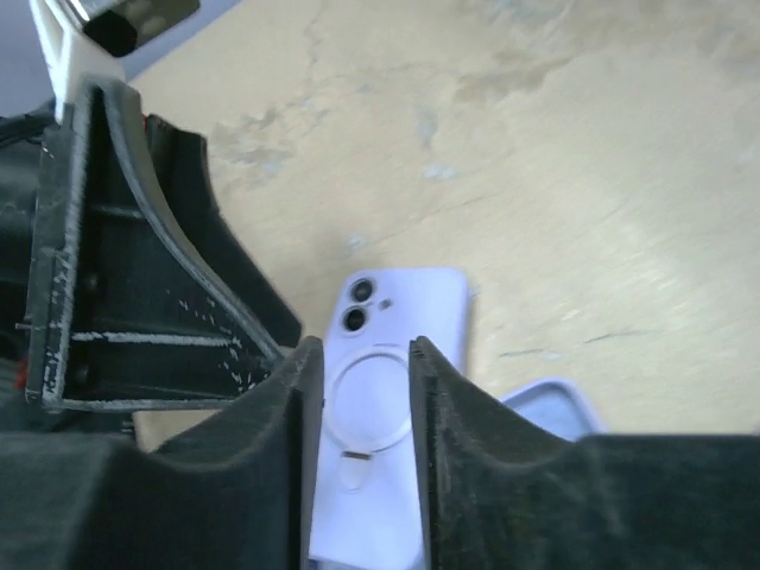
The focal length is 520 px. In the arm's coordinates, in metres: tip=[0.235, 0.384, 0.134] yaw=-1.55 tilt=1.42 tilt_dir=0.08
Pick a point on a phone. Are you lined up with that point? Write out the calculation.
Phone: pixel (398, 305)
Spot straight below the gripper: (462, 438)
Gap right in the picture ≈ -0.026 m
Gap up in the picture ≈ 0.070 m
Picture right, in the arm's axes = (cos(yaw), sin(yaw)) = (cos(-1.55), sin(-1.55)) = (0.021, -1.000)
Picture up, in the arm's axes = (-sin(yaw), cos(yaw)) = (1.000, 0.021)
Move = gap right × picture right + gap up × picture up = -0.026 × (0.021, -1.000) + 0.070 × (1.000, 0.021) = (0.069, 0.027) m
Goal = tip + move = (0.235, 0.384) + (0.069, 0.027) = (0.304, 0.411) m
Distance to move = √(0.069² + 0.027²) = 0.074 m
Lined up (within 0.02 m)? 0.074 ≥ 0.02, so no
